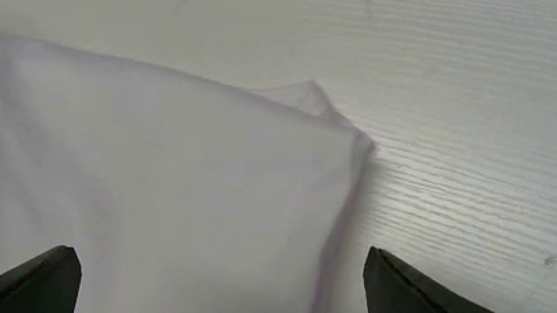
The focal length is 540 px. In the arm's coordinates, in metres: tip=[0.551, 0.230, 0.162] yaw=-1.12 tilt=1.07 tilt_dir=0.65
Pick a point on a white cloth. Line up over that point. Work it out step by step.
White cloth: at (199, 193)
Where the gripper would land: (323, 270)
Gap right in the picture ≈ -0.073 m
Gap up in the picture ≈ 0.044 m
Picture right, in the arm's axes = (cos(yaw), sin(yaw)) = (cos(-1.12), sin(-1.12)) = (0.436, -0.900)
Picture up, in the arm's axes = (-sin(yaw), cos(yaw)) = (0.900, 0.436)
Move = gap right × picture right + gap up × picture up = -0.073 × (0.436, -0.900) + 0.044 × (0.900, 0.436) = (0.008, 0.085) m
Goal = tip + move = (0.551, 0.230) + (0.008, 0.085) = (0.559, 0.315) m
Distance to move = √(0.008² + 0.085²) = 0.085 m
Already lined up (within 0.02 m)? 0.085 ≥ 0.02, so no
